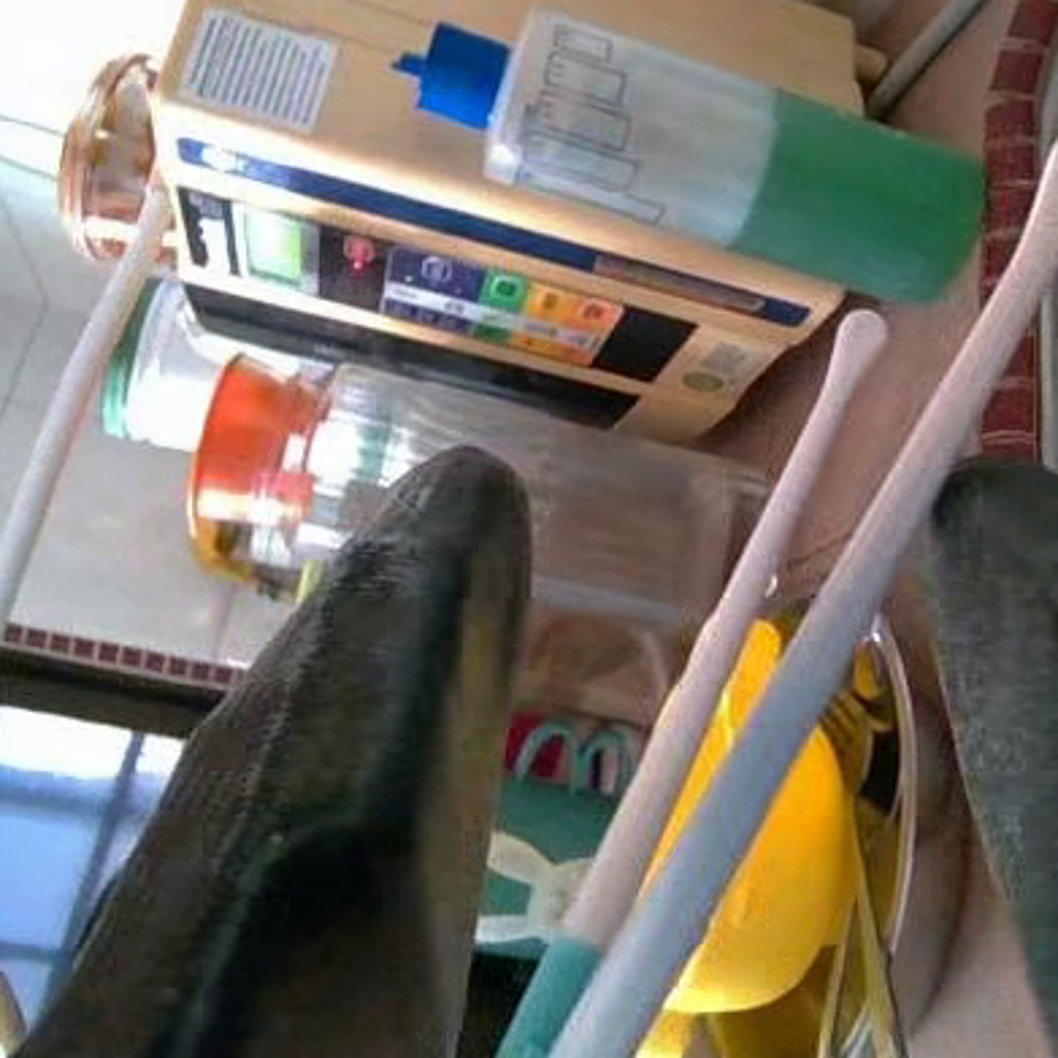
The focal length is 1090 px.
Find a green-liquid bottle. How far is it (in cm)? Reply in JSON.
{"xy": [718, 139], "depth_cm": 35.5}
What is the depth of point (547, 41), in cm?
34.6
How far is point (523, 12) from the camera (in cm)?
42.5
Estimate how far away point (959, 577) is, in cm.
8.9
